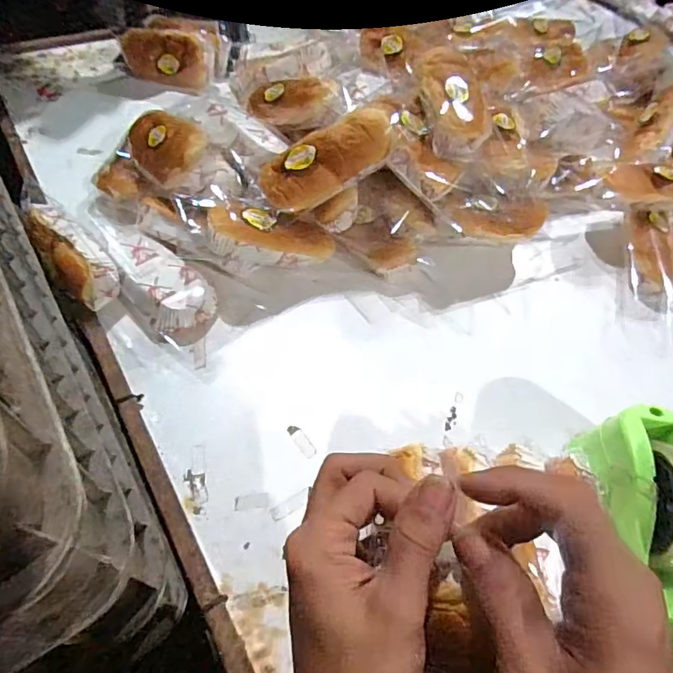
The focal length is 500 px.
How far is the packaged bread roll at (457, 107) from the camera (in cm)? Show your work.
Edges: (436, 47), (470, 153)
Actual size ≈ 12.8 cm
Size in pixels = √((470 − 436)² + (153 − 47)²) = 111 px
Distance from the camera = focal length × actual size / size in pixels = 500 × 12.8 / 111 = 57.7 cm
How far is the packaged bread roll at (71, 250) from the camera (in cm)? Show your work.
Edges: (24, 208), (113, 300)
Actual size ≈ 14.2 cm
Size in pixels = √((113 − 24)² + (300 − 208)²) = 128 px
Distance from the camera = focal length × actual size / size in pixels = 500 × 14.2 / 128 = 55.5 cm
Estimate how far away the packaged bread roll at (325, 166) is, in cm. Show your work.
Edges: (266, 198), (389, 117)
Actual size ≈ 16.1 cm
Size in pixels = √((389 − 266)² + (198 − 117)²) = 147 px
Distance from the camera = focal length × actual size / size in pixels = 500 × 16.1 / 147 = 54.8 cm
